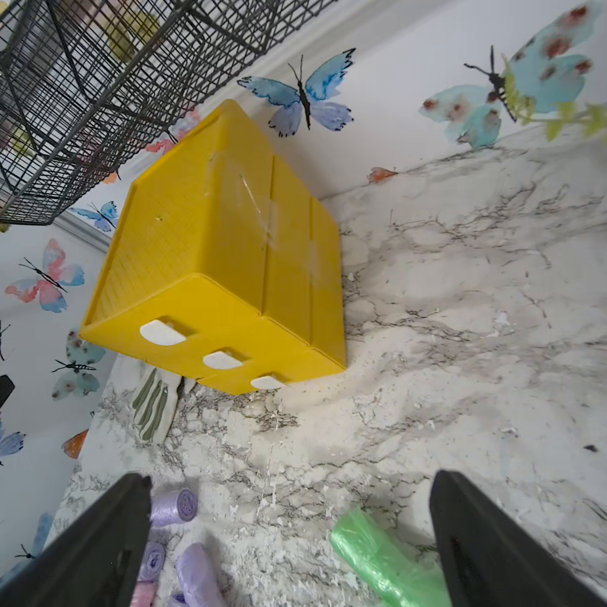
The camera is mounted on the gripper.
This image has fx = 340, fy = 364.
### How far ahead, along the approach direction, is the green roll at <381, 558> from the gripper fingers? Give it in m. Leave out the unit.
0.097

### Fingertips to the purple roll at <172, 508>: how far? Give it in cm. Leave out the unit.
41.2

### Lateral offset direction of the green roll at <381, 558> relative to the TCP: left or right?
right

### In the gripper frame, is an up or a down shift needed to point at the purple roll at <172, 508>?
down

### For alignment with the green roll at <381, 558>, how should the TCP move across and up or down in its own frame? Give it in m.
0.079 to the right, 0.207 down

